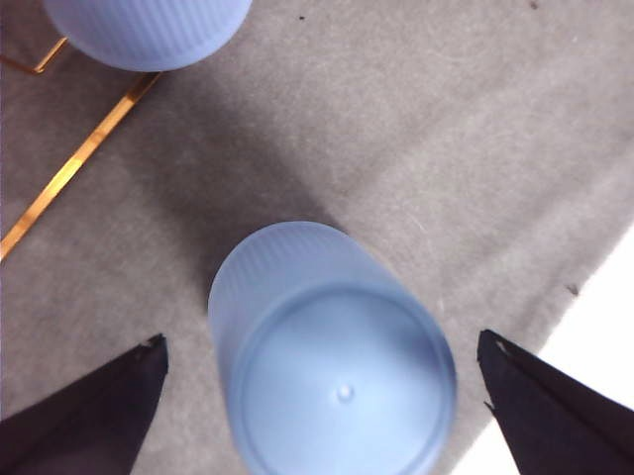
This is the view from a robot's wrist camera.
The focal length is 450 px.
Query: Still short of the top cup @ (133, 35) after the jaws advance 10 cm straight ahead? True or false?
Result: False.
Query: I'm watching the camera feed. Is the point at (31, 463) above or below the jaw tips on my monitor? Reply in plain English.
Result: In the photo, the point at (31, 463) is below the jaw tips.
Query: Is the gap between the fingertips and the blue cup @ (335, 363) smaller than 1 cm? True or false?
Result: False.
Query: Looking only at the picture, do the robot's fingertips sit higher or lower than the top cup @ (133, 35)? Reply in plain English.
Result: In the picture, the robot's fingertips appear lower than the top cup @ (133, 35).
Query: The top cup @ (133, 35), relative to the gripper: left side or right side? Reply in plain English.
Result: In the photo, the top cup @ (133, 35) is found to the left of the gripper.
